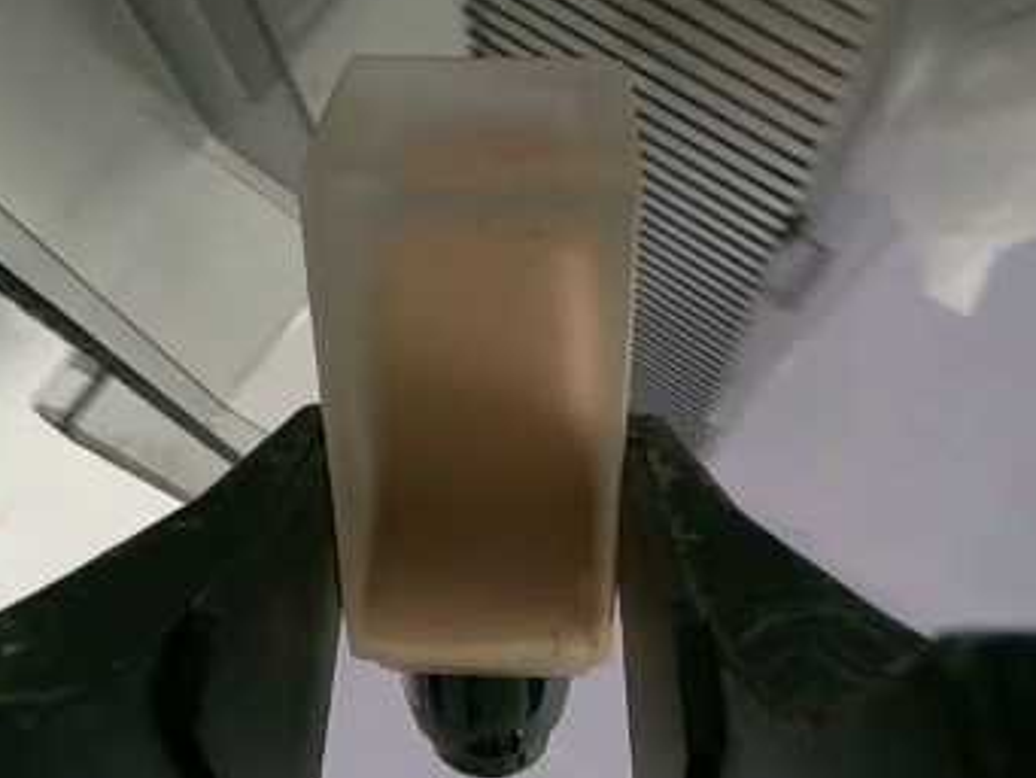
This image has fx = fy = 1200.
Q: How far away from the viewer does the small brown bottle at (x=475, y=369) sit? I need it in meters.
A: 0.122 m
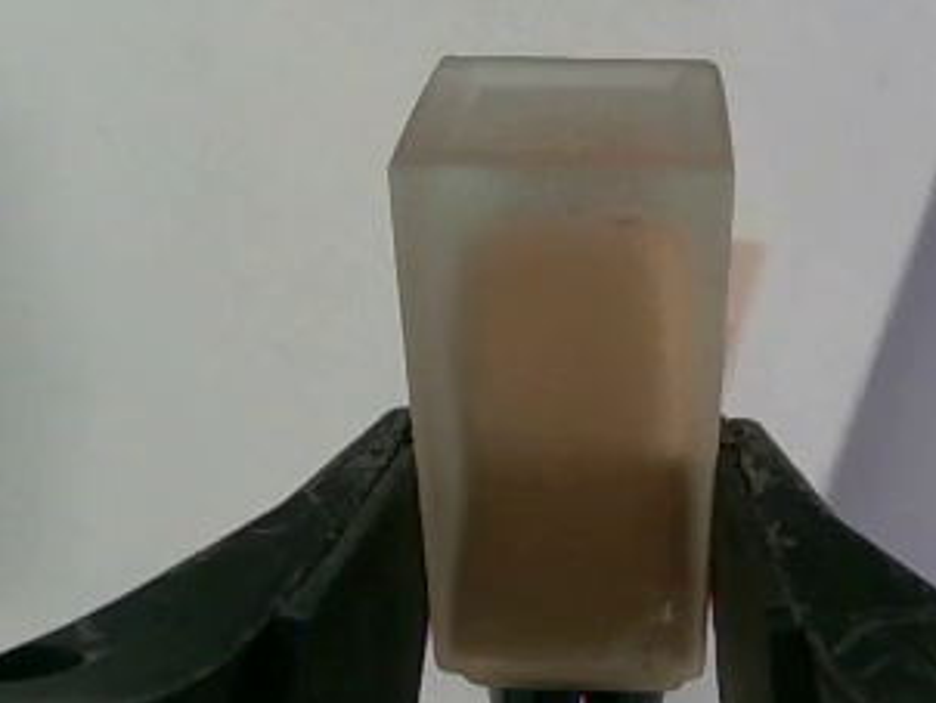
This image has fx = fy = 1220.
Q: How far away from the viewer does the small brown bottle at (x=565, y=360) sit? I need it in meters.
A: 0.123 m
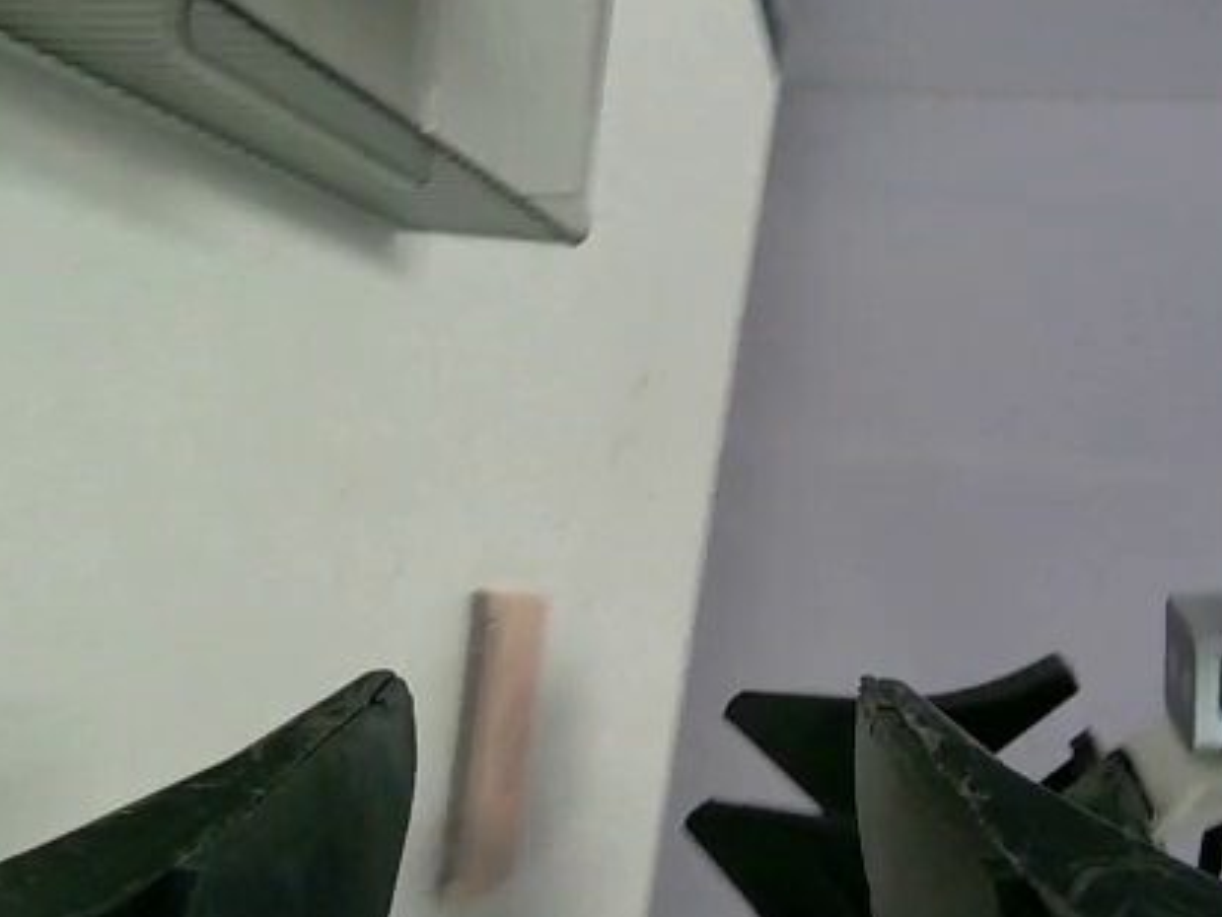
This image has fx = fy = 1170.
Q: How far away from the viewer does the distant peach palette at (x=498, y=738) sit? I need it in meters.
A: 0.394 m
